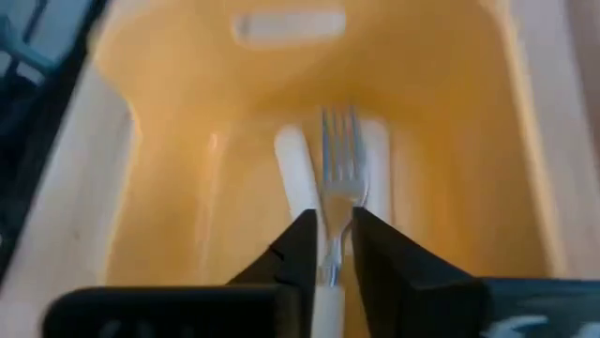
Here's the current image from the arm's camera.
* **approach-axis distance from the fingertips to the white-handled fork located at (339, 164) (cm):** 3.9
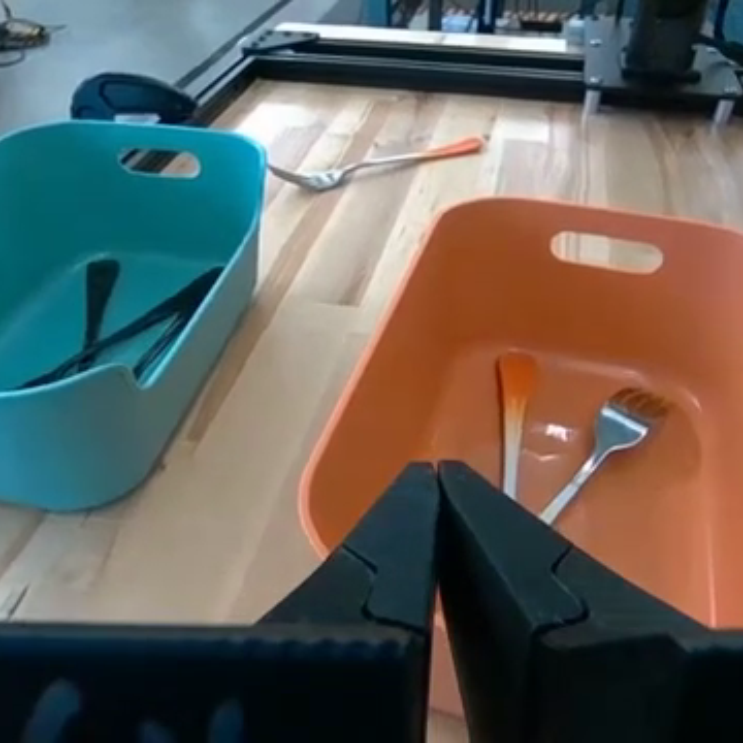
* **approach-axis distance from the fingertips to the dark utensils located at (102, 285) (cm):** 27.8
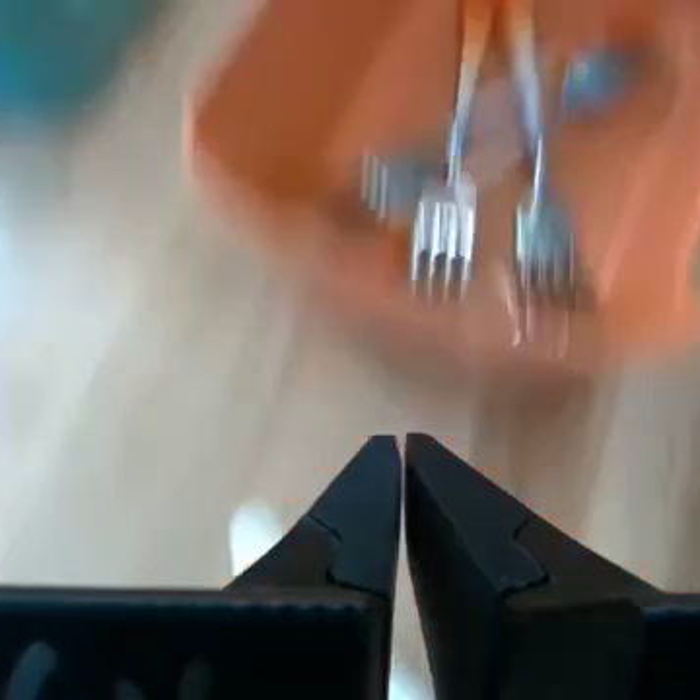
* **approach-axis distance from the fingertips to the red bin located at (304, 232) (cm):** 14.2
